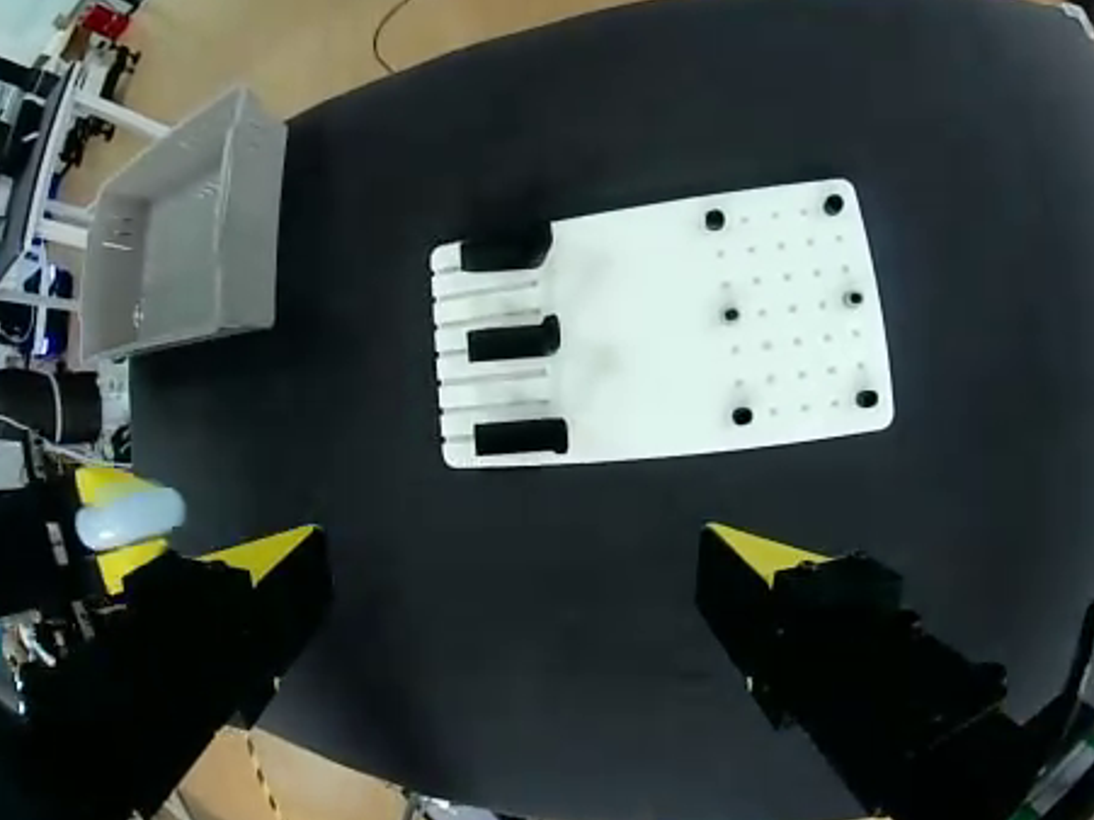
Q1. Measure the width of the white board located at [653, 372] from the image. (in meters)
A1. About 0.157 m across.

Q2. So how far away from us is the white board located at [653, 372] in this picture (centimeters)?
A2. The camera is 30.7 cm from the white board located at [653, 372].

